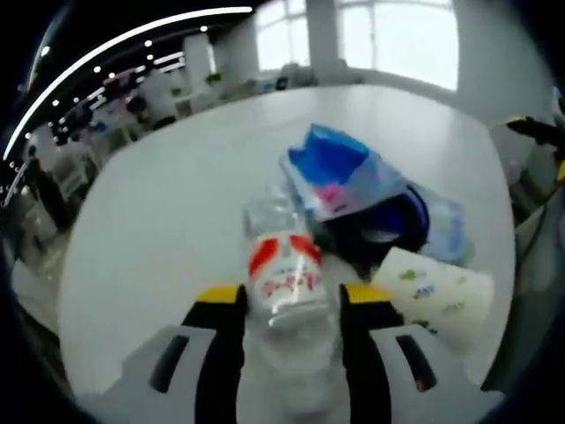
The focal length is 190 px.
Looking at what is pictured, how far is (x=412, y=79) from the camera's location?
1.54 metres

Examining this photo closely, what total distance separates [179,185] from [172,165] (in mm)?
118

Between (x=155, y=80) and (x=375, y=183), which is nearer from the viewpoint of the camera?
(x=375, y=183)

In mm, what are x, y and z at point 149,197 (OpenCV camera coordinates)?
(-258, -19, 275)

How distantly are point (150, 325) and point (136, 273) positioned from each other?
0.08 metres

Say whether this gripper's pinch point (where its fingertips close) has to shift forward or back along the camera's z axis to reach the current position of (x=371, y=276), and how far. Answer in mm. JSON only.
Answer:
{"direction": "forward", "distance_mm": 19}

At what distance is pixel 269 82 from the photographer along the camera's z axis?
8.236ft

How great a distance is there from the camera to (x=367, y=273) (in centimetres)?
14.5

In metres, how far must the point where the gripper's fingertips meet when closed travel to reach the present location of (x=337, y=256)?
0.06

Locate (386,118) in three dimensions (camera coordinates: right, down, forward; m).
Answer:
(0.319, -0.295, 0.518)

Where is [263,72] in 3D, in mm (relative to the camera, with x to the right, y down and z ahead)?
(-639, -3211, 3624)

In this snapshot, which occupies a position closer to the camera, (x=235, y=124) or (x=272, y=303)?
(x=272, y=303)

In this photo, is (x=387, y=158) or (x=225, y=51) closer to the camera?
(x=387, y=158)

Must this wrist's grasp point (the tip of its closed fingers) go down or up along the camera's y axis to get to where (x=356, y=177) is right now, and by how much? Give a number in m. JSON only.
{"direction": "up", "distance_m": 0.074}

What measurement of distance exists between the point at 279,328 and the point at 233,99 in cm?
290.7

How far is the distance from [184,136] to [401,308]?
0.68m

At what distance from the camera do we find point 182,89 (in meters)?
4.09

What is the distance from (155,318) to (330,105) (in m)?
0.78

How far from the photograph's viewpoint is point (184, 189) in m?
0.28

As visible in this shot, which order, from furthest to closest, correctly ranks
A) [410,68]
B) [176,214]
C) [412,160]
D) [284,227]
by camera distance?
1. [410,68]
2. [412,160]
3. [176,214]
4. [284,227]

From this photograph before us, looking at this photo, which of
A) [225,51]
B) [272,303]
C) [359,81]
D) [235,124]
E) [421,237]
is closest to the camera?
[272,303]

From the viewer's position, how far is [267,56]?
322.4 centimetres

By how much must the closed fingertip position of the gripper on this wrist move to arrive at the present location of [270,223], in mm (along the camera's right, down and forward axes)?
(-12, -39, 18)

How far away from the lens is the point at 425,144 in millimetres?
364

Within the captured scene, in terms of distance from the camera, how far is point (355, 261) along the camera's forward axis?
0.15 meters

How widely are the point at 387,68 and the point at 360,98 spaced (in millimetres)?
1791

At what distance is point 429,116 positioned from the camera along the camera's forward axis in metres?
0.63
